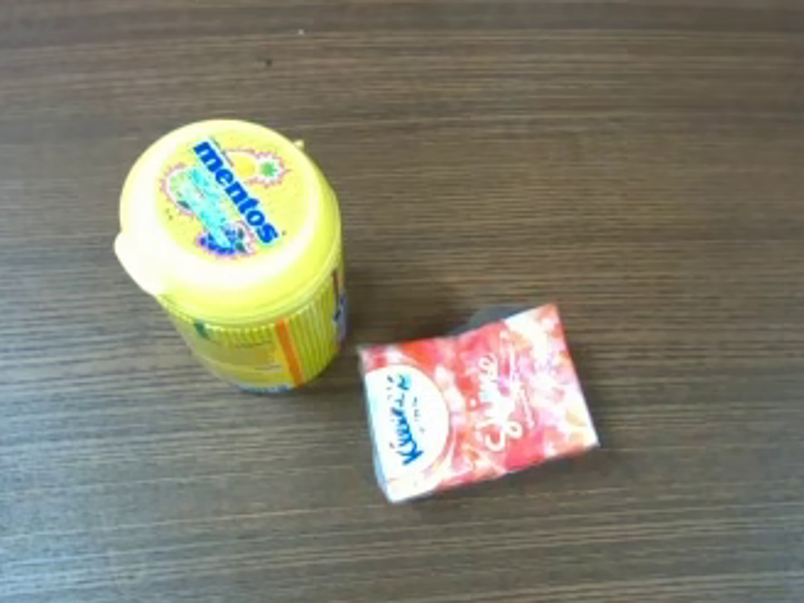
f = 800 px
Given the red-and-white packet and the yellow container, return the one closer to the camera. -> yellow container
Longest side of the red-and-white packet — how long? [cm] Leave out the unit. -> 7.0
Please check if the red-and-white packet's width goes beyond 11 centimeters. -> No
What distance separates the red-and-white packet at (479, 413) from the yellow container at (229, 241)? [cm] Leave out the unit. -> 9.8
